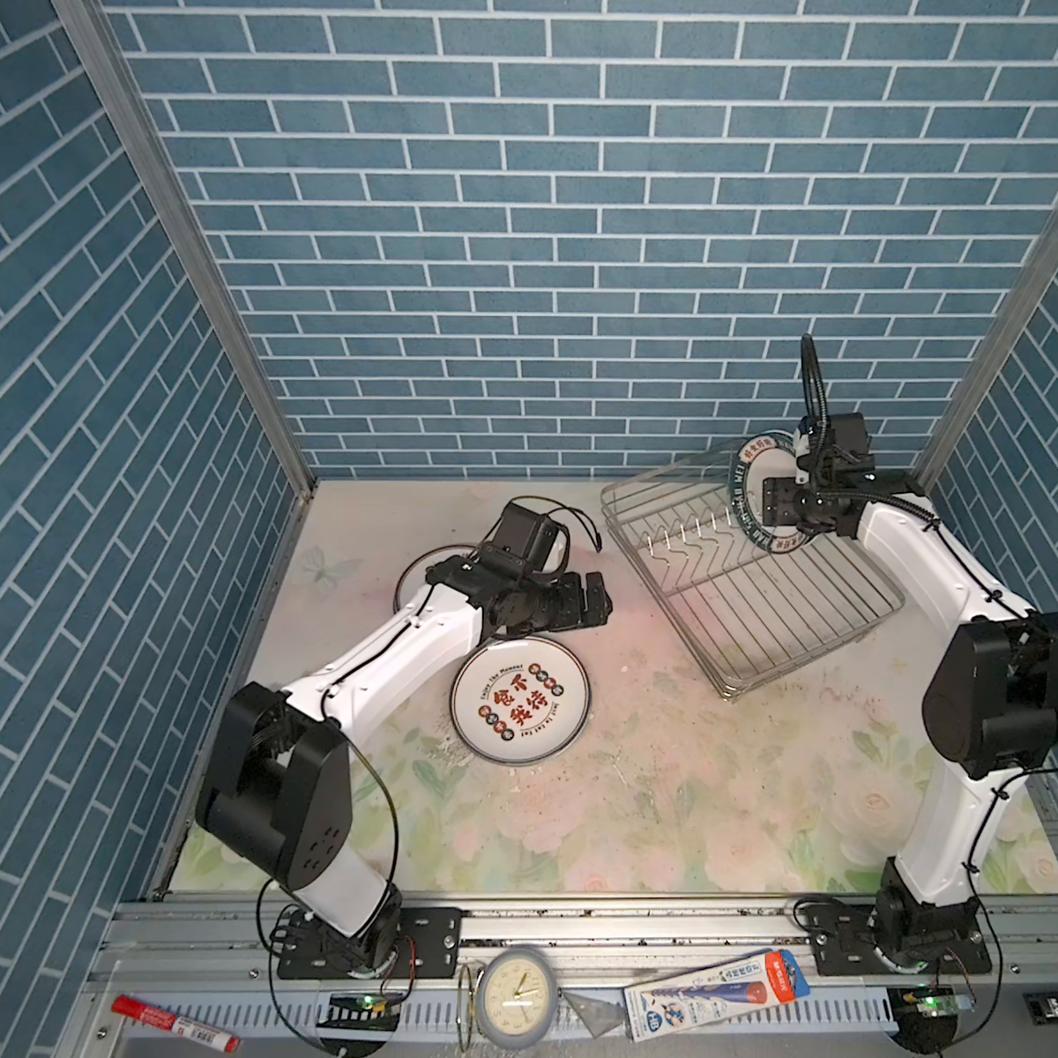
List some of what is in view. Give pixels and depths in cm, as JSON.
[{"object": "metal wire dish rack", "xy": [748, 610], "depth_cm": 103.2}]
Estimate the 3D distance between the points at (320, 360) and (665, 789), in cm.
85.4
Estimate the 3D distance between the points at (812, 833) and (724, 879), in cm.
13.2
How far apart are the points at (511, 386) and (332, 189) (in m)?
0.38
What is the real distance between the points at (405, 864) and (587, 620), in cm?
38.8
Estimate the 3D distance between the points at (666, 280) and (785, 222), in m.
0.18
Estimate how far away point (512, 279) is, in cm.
96.0
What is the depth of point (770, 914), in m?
0.78
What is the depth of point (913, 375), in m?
1.10
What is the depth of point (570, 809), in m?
0.85
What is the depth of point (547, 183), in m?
0.86
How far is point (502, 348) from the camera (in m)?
1.05
